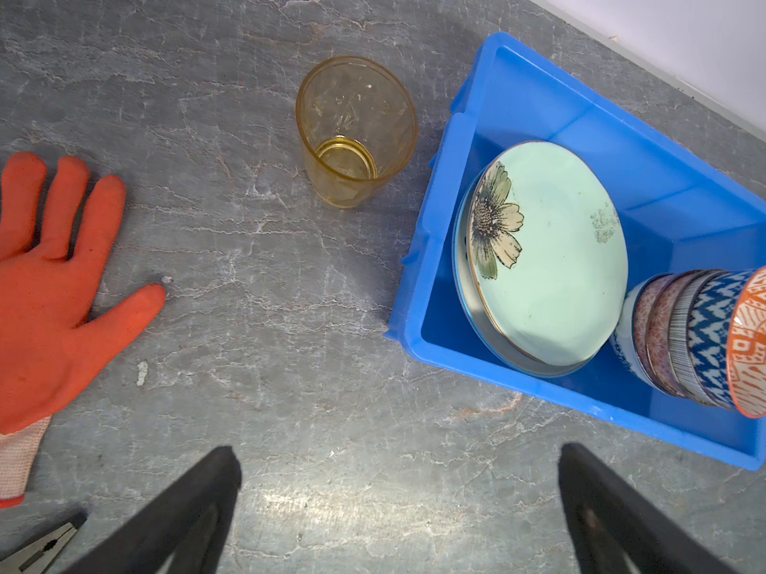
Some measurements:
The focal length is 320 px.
What left-right shift would put the TCP in line with the orange glove at (17, 353)?
(A) left: 24.8 cm (B) right: 24.8 cm
A
State whether the cream plate at (546, 240) appears left or right of the gripper.
(A) right (B) left
A
How far is the cream plate at (546, 240) in front of your fingers, counting only the direction they point?
(A) 40.5 cm (B) 24.2 cm
B
Tell me the distance from the viewpoint to the orange glove at (17, 353).
(A) 21.5 cm (B) 10.1 cm (C) 4.8 cm (D) 2.2 cm
A
